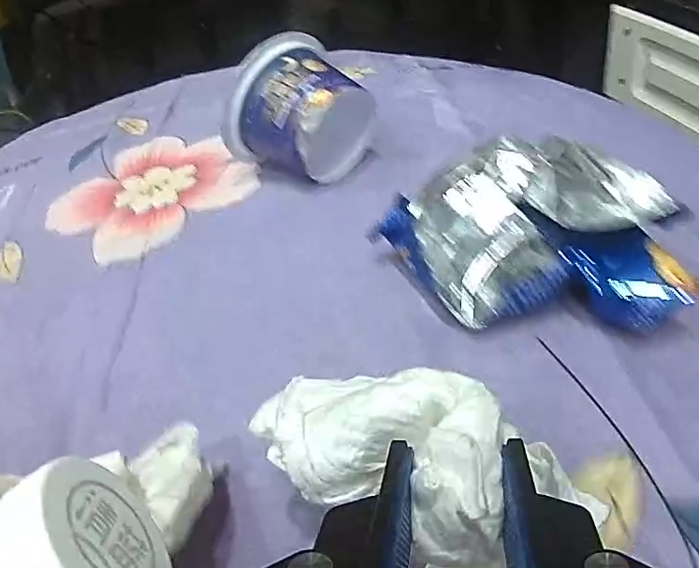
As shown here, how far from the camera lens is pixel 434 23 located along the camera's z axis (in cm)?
140.1

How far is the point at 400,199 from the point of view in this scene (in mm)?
256

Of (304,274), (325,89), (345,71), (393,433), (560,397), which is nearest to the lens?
(393,433)

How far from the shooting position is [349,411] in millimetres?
129

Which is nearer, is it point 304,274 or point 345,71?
point 304,274

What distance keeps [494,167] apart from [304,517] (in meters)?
0.16

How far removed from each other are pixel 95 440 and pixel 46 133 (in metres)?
0.43

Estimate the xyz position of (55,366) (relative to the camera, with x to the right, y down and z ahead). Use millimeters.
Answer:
(-149, 38, 260)

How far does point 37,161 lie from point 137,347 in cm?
32.1

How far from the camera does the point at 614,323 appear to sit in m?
0.22

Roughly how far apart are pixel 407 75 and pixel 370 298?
11.52 inches

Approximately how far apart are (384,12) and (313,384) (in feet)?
4.90

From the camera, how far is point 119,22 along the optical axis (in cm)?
131.9

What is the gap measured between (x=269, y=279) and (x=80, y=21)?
4.451ft

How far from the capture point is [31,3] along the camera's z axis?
3.751ft

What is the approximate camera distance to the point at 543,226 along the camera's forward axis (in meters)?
0.22

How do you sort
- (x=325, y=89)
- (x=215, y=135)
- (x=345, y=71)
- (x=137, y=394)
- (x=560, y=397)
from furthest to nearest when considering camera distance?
(x=345, y=71), (x=215, y=135), (x=325, y=89), (x=137, y=394), (x=560, y=397)

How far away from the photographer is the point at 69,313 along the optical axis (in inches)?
11.47

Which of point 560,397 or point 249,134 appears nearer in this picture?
point 560,397

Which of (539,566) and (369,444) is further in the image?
(369,444)

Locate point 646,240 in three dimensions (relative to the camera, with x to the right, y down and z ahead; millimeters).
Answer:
(124, -20, 220)

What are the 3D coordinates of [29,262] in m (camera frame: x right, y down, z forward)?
(-0.214, -0.016, 0.341)

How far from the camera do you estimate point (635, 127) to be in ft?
1.21
